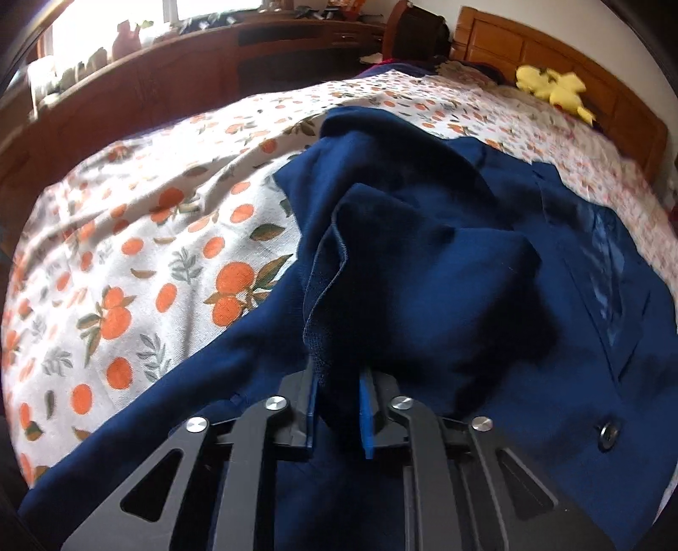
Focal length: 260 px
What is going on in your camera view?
My gripper is at a dark blue buttoned garment lying on a bed with a fruit-print cover, with a yellow plush toy and wooden furniture in the background.
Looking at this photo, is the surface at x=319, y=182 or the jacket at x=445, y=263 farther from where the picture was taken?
the surface at x=319, y=182
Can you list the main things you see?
Gripper jaws, garment, bed, headboard, yellow plush toy, desk, window
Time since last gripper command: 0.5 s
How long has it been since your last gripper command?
It has been 0.5 seconds since my last gripper command.
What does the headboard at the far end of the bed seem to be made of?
Brown wood
